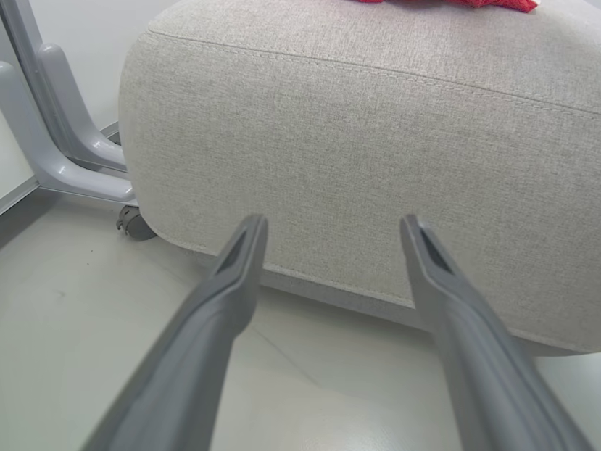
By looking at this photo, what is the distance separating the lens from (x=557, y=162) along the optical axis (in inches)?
8.71

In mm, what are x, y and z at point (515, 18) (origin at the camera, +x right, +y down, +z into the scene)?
(185, -179, 271)

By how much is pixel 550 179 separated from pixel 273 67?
21.9 centimetres

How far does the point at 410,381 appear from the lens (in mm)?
420

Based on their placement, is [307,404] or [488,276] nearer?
[488,276]

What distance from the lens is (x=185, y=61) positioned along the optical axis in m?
0.290

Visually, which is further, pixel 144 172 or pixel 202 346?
pixel 144 172

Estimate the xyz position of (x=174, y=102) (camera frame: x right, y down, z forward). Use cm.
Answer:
(-10.4, -10.3, 30.2)

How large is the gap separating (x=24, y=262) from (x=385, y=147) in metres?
0.547

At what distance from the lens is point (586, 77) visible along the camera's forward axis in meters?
0.221

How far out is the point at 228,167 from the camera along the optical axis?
31.3cm

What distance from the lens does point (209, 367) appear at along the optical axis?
7.5 centimetres

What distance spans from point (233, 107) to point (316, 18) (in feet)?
0.327

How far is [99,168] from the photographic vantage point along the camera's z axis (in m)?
0.622

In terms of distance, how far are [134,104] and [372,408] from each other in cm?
39.5

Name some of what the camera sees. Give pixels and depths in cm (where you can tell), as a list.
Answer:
- grey seat (425, 132): 24.2 cm
- caster (131, 220)

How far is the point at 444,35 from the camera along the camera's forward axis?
0.824 ft
